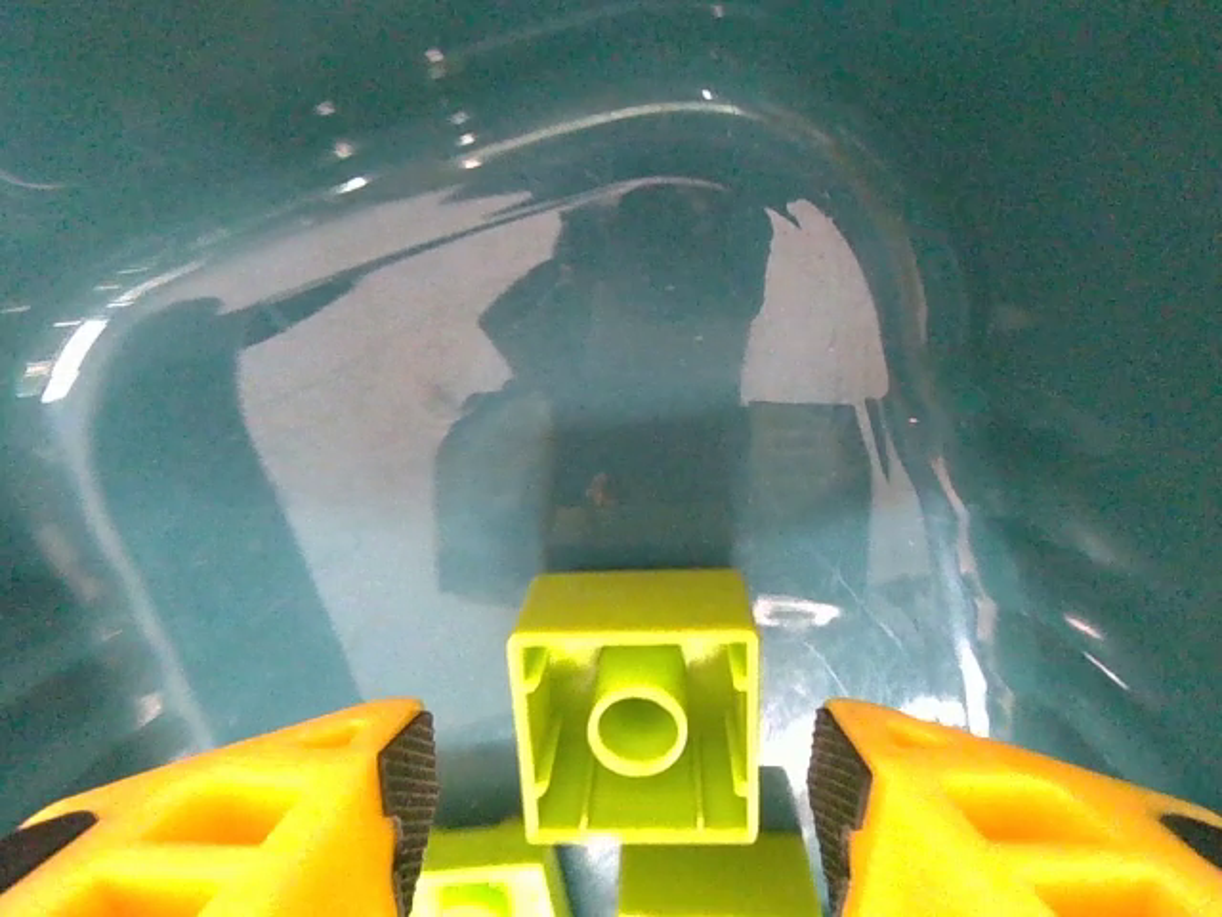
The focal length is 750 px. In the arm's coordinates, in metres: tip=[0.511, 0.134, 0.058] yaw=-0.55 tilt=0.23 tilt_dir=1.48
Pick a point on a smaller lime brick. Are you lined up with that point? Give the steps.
Smaller lime brick: at (634, 667)
Going straight down, the gripper lands at: (627, 702)
Offset right in the image ≈ 0.001 m
Offset up in the image ≈ 0.003 m
Image right, in the arm's axes = (cos(yaw), sin(yaw)) = (cos(-0.55), sin(-0.55)) = (0.853, -0.523)
Image up, in the arm's axes = (-sin(yaw), cos(yaw)) = (0.523, 0.853)
Move = offset right * image right + offset up * image up = 0.001 * (0.853, -0.523) + 0.003 * (0.523, 0.853) = (0.002, 0.002) m
New position = tip + move = (0.511, 0.134) + (0.002, 0.002) = (0.513, 0.136) m
Length of the move = sqrt(0.002^2 + 0.002^2) = 0.003 m
Lined up (within 0.02 m)? 0.003 < 0.02, so yes
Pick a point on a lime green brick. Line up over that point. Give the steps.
Lime green brick: at (760, 879)
Going straight down, the gripper lands at: (627, 702)
Offset right in the image ≈ 0.021 m
Offset up in the image ≈ -0.040 m
Image right, in the arm's axes = (cos(yaw), sin(yaw)) = (cos(-0.55), sin(-0.55)) = (0.853, -0.523)
Image up, in the arm's axes = (-sin(yaw), cos(yaw)) = (0.523, 0.853)
Move = offset right * image right + offset up * image up = 0.021 * (0.853, -0.523) + (-0.040) * (0.523, 0.853) = (-0.003, -0.045) m
New position = tip + move = (0.511, 0.134) + (-0.003, -0.045) = (0.508, 0.089) m
Length of the move = sqrt((-0.003)^2 + (-0.045)^2) = 0.045 m
Lined up before moving (within 0.02 m)? 0.045 >= 0.02, so no
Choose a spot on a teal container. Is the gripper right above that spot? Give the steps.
Teal container: at (409, 306)
Going straight down, the gripper lands at: (627, 702)
Offset right in the image ≈ -0.032 m
Offset up in the image ≈ 0.051 m
Image right, in the arm's axes = (cos(yaw), sin(yaw)) = (cos(-0.55), sin(-0.55)) = (0.853, -0.523)
Image up, in the arm's axes = (-sin(yaw), cos(yaw)) = (0.523, 0.853)
Move = offset right * image right + offset up * image up = -0.032 * (0.853, -0.523) + 0.051 * (0.523, 0.853) = (-0.001, 0.060) m
New position = tip + move = (0.511, 0.134) + (-0.001, 0.060) = (0.510, 0.194) m
Length of the move = sqrt((-0.001)^2 + 0.060^2) = 0.060 m
Lined up (within 0.02 m)? 0.060 >= 0.02, so no
